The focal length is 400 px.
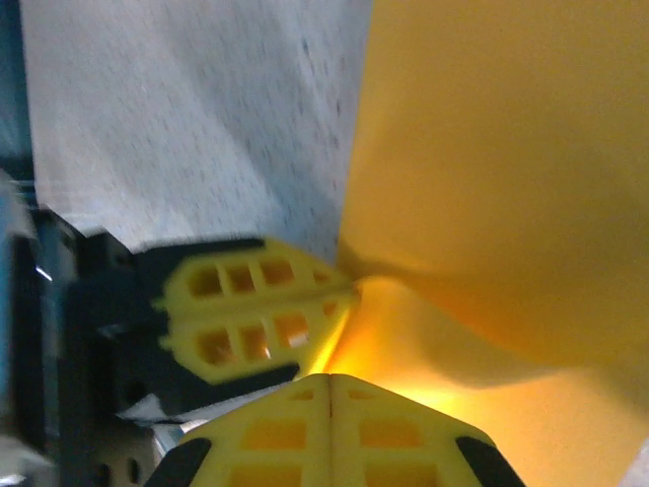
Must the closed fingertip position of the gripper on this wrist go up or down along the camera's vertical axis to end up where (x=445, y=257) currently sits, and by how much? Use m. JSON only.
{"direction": "up", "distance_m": 0.032}

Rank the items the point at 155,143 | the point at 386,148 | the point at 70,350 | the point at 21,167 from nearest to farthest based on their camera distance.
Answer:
the point at 70,350 → the point at 386,148 → the point at 155,143 → the point at 21,167

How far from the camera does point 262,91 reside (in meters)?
0.17

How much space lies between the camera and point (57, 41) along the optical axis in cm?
38.6

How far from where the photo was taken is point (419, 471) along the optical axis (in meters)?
0.06

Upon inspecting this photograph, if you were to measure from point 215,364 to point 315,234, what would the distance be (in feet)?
0.22

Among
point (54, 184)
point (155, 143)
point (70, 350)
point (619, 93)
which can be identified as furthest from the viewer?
point (54, 184)

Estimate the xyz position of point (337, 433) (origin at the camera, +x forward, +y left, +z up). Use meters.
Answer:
(0.064, -0.002, -0.030)

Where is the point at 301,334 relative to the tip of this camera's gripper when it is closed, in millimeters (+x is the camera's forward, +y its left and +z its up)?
(37, 9, 6)

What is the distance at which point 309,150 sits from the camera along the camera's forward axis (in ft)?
0.51

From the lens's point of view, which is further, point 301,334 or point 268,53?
point 268,53

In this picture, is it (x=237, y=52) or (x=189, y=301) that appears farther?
(x=237, y=52)

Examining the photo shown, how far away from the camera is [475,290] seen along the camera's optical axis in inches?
4.49

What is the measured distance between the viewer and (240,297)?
0.397ft

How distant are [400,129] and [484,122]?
0.03 m

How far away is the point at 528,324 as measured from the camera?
10.5cm

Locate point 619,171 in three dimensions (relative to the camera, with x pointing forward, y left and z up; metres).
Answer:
(0.087, -0.065, 0.017)

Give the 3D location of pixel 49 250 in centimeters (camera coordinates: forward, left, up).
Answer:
(12.3, 8.7, -0.1)

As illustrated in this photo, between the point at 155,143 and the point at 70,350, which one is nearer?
the point at 70,350

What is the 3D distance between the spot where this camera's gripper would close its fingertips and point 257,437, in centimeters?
2.5

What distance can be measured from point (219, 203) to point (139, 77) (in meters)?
0.12

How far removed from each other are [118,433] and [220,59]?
0.16 metres

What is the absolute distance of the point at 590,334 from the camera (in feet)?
0.31

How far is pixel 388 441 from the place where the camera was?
71 mm

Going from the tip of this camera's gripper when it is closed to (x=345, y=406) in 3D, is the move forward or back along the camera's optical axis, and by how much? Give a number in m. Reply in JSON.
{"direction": "back", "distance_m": 0.020}

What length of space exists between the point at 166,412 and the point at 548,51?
130 mm

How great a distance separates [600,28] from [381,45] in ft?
0.20
